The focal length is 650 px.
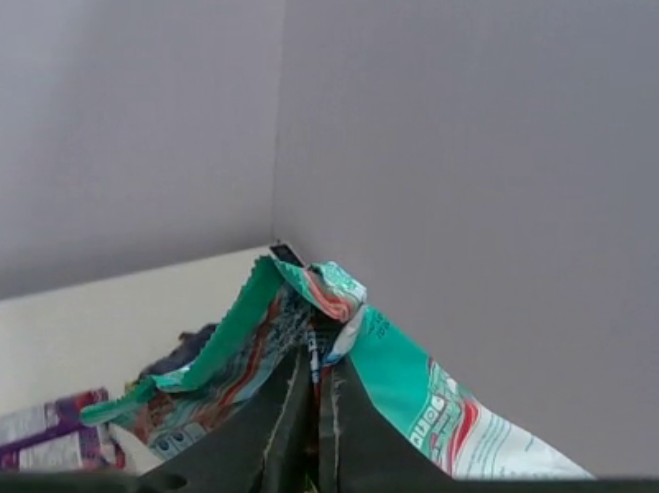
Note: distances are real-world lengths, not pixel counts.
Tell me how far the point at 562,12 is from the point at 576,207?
0.169 meters

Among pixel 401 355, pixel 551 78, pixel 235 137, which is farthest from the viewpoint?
pixel 235 137

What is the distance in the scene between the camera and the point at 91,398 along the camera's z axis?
752 millimetres

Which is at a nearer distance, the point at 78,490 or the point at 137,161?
the point at 78,490

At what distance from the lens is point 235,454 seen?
0.273 feet

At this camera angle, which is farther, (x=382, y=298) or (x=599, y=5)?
(x=382, y=298)

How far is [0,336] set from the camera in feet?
2.839

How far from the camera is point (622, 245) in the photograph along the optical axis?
1.785 ft

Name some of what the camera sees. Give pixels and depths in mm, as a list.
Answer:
- crumpled teal-and-red candy bag (421, 401): 156 mm

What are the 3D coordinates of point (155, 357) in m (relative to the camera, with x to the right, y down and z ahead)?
(-0.233, 0.150, 0.862)

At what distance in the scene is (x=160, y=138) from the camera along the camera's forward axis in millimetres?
965

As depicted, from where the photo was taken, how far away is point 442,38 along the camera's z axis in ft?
2.262

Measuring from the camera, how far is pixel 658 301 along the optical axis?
52.2 centimetres

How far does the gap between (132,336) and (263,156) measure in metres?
0.363

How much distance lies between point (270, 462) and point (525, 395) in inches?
25.74

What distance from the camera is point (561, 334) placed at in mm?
623

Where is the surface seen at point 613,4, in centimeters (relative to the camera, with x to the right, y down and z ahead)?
(22.6, -19.2, 51.4)

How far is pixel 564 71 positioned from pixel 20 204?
733 millimetres
